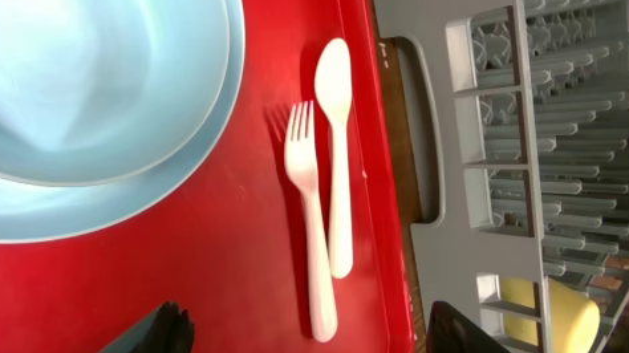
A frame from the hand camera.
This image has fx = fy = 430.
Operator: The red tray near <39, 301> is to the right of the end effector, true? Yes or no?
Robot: No.
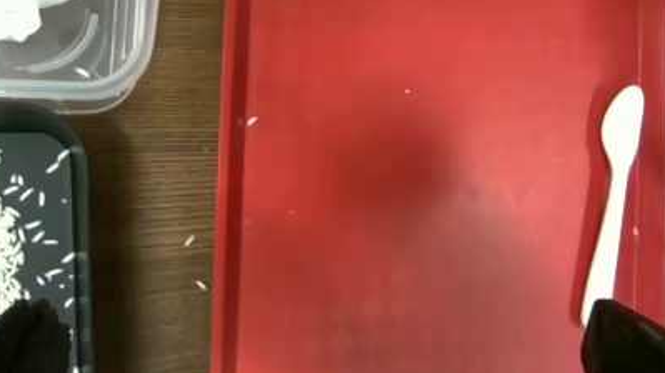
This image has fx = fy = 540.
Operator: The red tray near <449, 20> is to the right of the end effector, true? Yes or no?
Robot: Yes.
